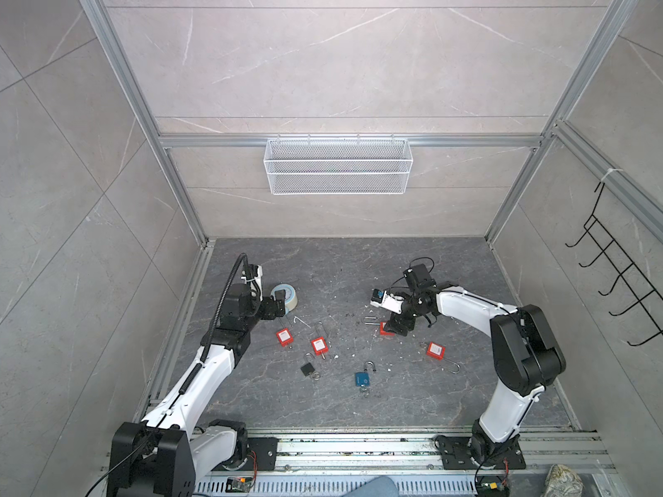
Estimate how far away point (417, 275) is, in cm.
79.1
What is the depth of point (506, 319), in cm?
51.2
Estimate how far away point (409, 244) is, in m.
1.222
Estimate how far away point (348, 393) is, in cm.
84.9
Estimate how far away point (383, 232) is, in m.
1.266
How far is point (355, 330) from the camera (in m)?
0.971
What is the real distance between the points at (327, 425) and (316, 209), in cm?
73.5
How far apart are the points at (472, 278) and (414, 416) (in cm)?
55.8
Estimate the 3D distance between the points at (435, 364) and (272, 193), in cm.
72.9
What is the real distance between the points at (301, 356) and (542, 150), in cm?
98.9
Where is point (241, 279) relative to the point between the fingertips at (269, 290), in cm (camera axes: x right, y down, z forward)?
-4.2, -3.7, -12.2
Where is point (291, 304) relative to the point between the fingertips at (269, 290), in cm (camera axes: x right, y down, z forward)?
4.3, 5.7, 12.8
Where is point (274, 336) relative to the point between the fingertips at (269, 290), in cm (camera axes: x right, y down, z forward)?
-0.5, 15.3, 9.9
